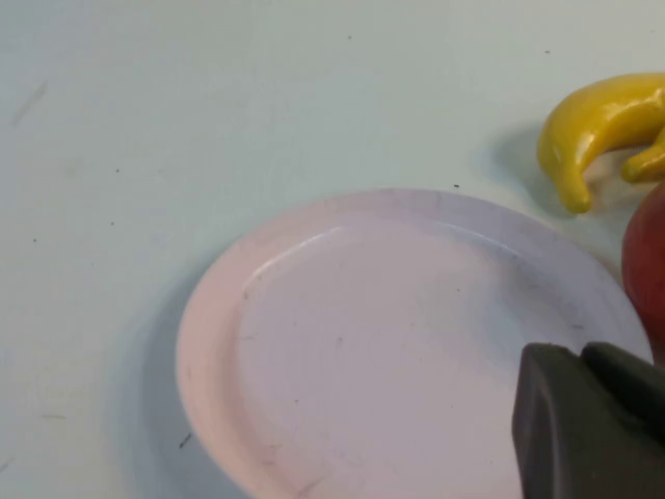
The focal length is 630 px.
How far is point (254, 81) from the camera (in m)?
0.449
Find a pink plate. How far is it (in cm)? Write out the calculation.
Position in the image: (313, 343)
Endpoints: (178, 344), (646, 344)
Apparent size = 646 - 178 = 468 px
True size: about 19.0 cm
Distance = focal length * true size / apparent size = 630 * 19.0 / 468 = 25.6 cm
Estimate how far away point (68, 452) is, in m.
0.244
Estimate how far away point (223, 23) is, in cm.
52.4
